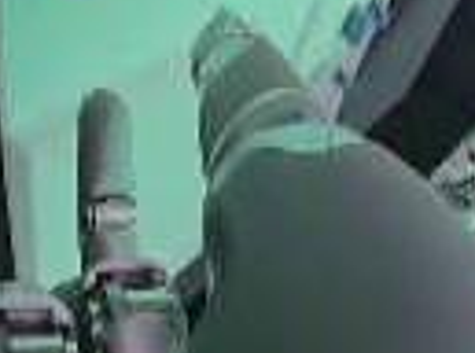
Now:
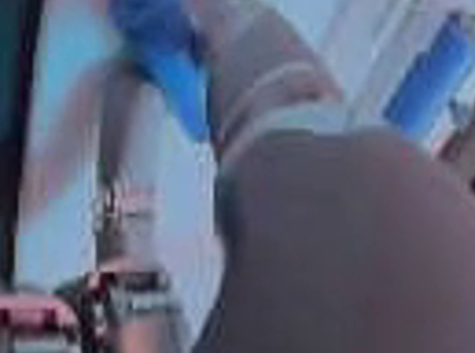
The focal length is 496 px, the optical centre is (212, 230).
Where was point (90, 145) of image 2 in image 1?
out of view
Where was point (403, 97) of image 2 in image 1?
out of view
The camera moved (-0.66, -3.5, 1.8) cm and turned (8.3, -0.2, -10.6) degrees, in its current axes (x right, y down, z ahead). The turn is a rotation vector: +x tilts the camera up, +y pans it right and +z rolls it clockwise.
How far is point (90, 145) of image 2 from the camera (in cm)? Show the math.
Same point in image 1: out of view, so can't triangulate
Depth by eye ~ 13.0 cm
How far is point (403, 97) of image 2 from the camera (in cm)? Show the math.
Same point in image 1: out of view, so can't triangulate
Depth by eye ~ 19.4 cm
